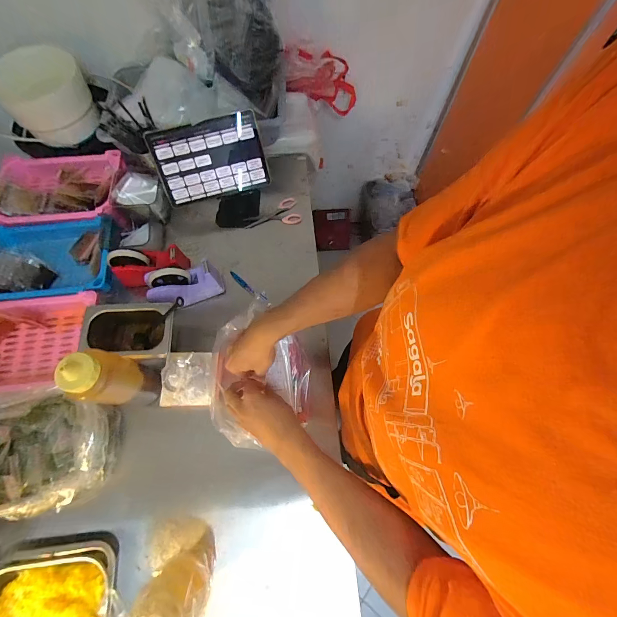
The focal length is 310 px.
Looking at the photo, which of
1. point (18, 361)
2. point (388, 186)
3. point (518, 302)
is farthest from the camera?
point (388, 186)

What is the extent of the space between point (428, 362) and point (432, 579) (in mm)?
211

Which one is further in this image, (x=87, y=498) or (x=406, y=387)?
(x=87, y=498)

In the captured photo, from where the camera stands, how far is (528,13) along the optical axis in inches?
32.28

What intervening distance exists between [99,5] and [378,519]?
128.0cm

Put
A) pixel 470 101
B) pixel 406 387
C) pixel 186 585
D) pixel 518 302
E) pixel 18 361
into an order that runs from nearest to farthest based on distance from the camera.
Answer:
1. pixel 518 302
2. pixel 406 387
3. pixel 186 585
4. pixel 18 361
5. pixel 470 101

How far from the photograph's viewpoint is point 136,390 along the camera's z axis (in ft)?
1.88

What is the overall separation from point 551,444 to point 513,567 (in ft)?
0.25

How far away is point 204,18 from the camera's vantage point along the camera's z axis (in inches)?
26.73

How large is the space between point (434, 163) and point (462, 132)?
0.13 metres

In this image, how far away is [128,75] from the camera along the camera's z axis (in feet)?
2.71

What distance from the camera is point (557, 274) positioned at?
0.554 feet

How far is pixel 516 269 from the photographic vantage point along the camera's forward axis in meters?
0.19

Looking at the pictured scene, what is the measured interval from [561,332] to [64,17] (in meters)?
1.31

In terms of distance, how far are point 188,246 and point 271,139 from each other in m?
0.36

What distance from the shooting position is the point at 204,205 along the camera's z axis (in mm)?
803

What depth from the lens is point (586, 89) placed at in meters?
0.18

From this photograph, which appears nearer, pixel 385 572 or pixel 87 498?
pixel 385 572

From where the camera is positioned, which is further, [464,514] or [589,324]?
[464,514]

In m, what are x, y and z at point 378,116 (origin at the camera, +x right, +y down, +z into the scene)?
(0.251, -0.687, 1.099)

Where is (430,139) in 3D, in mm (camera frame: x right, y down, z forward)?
(464, -644, 1173)

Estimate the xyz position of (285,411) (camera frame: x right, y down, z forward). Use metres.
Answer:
(-0.034, 0.156, 0.464)

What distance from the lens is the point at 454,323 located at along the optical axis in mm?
232
